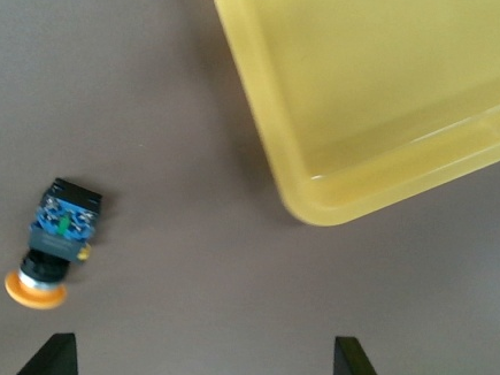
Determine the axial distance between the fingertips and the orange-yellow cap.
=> 4.4 inches.
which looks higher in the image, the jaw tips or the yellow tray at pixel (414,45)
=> The yellow tray at pixel (414,45).
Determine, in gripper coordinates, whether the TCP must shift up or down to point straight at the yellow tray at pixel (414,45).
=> Up.
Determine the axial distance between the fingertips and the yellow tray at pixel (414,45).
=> 5.8 inches.
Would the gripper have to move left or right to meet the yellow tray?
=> Right.
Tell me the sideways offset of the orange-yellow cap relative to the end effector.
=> 4.5 inches to the left.
